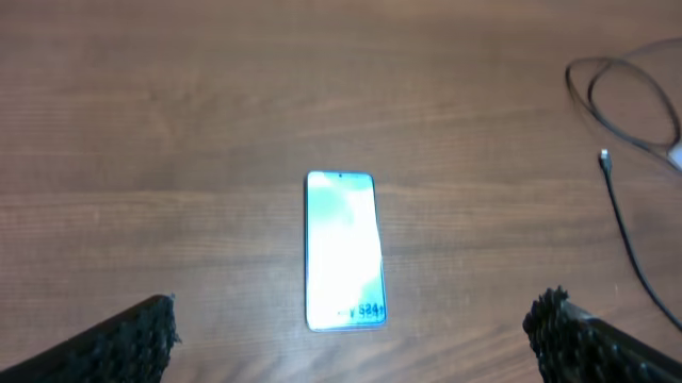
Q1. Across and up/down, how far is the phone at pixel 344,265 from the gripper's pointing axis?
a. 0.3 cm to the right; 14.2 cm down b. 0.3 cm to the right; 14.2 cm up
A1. a

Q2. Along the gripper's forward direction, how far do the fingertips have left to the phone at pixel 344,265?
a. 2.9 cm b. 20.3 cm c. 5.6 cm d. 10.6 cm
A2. b

